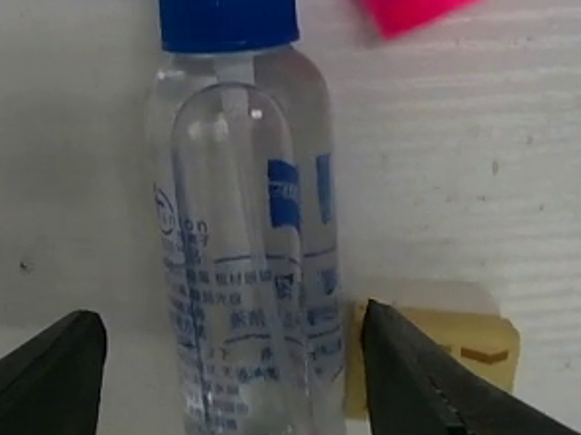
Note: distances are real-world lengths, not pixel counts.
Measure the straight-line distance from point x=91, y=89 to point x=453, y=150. 71 millimeters
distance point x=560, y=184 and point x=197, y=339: 78 millimeters
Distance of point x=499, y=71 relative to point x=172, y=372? 92 millimeters
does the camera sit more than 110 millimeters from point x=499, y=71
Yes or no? yes
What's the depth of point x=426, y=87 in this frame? 149 millimeters
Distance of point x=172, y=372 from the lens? 169 millimeters
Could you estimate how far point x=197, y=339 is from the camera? 138 millimeters
